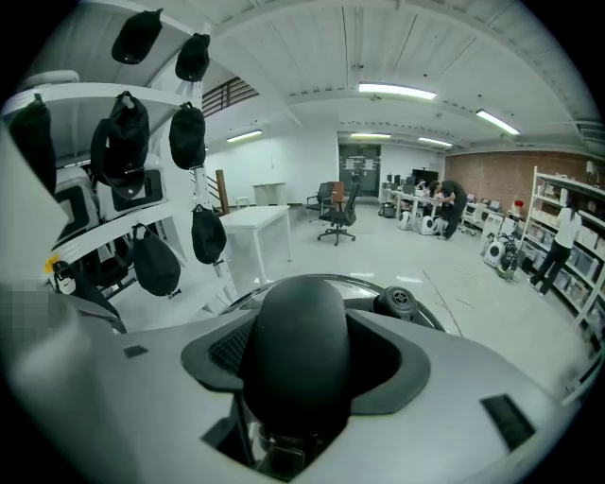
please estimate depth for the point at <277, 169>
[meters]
4.005 m.

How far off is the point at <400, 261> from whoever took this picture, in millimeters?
1814 mm.

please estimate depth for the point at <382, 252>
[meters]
2.071 m.

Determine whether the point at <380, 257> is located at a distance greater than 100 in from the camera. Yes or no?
No.

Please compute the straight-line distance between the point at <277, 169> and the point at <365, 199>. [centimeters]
353.1 cm.

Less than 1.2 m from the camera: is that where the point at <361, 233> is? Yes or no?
No.

